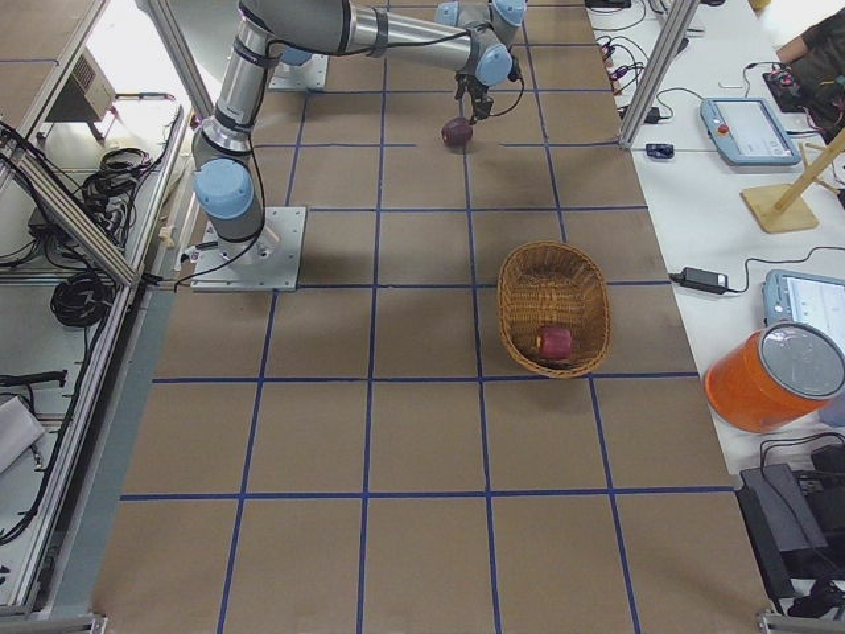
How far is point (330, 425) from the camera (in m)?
1.009
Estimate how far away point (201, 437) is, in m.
1.002
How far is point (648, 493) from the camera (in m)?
0.942
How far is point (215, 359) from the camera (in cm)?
108.8
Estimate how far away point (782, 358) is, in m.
0.934
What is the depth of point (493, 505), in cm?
93.3
